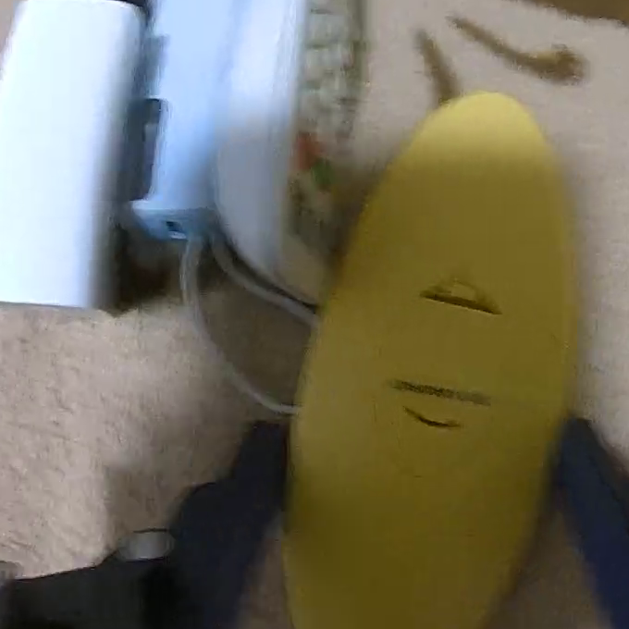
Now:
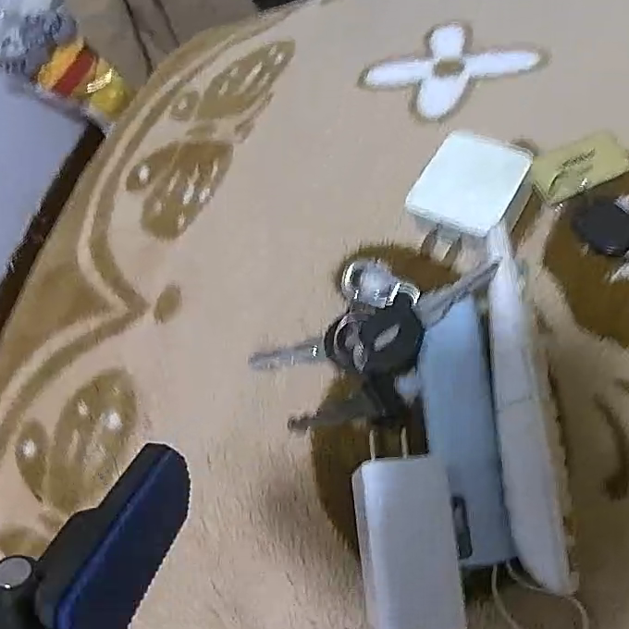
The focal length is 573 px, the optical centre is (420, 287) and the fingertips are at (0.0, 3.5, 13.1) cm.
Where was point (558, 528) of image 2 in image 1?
[281, 135]
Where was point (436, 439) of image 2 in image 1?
[159, 21]
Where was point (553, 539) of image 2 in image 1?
[268, 153]
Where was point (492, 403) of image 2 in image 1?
out of view
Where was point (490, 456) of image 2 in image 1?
[223, 51]
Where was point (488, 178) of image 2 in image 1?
out of view
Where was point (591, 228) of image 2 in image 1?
out of view
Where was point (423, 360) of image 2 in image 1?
out of view
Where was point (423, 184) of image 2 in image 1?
out of view
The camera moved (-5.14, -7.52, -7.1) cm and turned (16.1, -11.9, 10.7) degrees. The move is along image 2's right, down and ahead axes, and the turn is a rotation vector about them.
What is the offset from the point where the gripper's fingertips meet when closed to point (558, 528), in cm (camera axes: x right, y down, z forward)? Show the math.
Match in image 1: (281, 135)
Lens distortion: too large to triangulate
Depth by eye: about 17.5 cm
Right of the camera: about 4.6 cm
Down from the camera: about 8.0 cm
From the fingertips = (right, down, depth) - fingertips = (4.6, 8.0, 17.5) - (0.0, 3.5, 13.1) = (4.6, 4.5, 4.4) cm
Between the fingers? no
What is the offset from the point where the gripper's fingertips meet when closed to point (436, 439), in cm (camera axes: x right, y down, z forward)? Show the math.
Match in image 1: (159, 21)
Lens distortion: too large to triangulate
Depth by eye: about 21.5 cm
Right of the camera: about 0.6 cm
Down from the camera: about 5.9 cm
From the fingertips = (right, down, depth) - fingertips = (0.6, 5.9, 21.5) - (0.0, 3.5, 13.1) = (0.6, 2.4, 8.4) cm
Between the fingers? no
